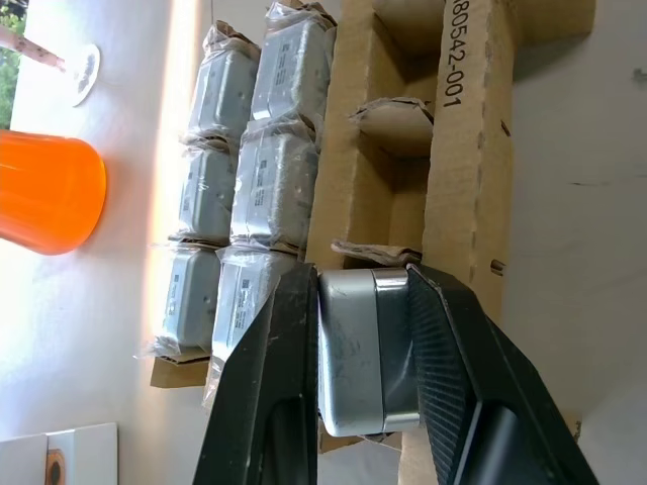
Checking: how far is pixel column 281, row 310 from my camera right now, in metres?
0.075 m

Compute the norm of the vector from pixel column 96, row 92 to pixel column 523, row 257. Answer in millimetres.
394 mm

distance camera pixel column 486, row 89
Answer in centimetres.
11.4 cm

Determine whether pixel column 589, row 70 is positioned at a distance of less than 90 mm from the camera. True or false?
false

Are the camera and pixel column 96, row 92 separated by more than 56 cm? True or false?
false

